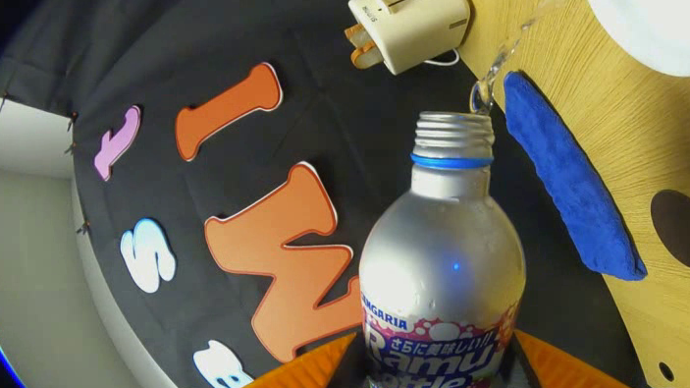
The spot at 251,100 sits 648 mm from the camera.
The direct distance between the spot at 190,39 and the spot at 251,100 works out to 261 mm.
From the lens, the spot at 610,272 is about 278 mm away.
From the spot at 645,226 to the spot at 610,272 it is 115 mm.
The camera sees the spot at 632,248 at a depth of 238 mm.
The spot at 610,77 lies at roughly 167 mm from the camera.
From where the picture was taken, the spot at 190,39 is about 603 mm away.
